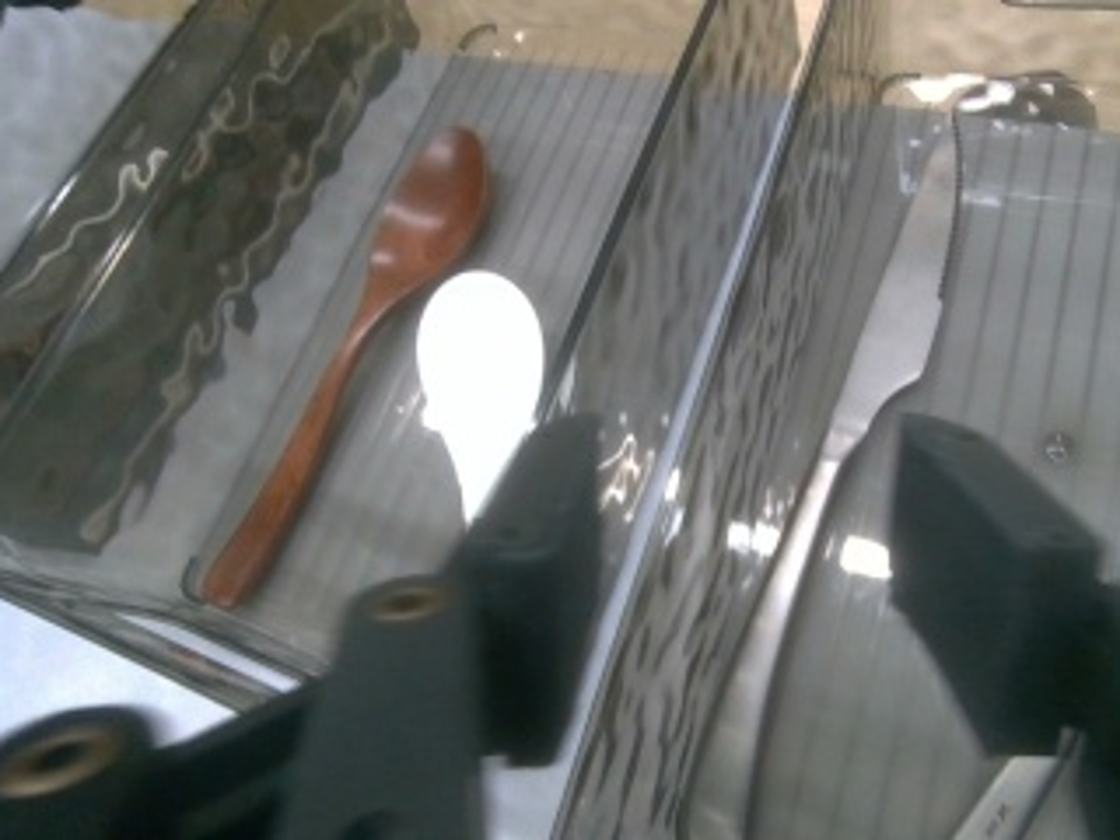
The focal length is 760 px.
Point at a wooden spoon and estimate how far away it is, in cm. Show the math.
Pixel: (435, 215)
Opposite edges: (205, 595), (479, 139)
Apparent size = sqrt((479 - 205)**2 + (595 - 139)**2) = 532 px
Real size ~ 18.0 cm
Depth = focal length * real size / apparent size = 760 * 18.0 / 532 = 25.7 cm
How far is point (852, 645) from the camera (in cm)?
20.1
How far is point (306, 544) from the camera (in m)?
0.252
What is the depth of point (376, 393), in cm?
26.6
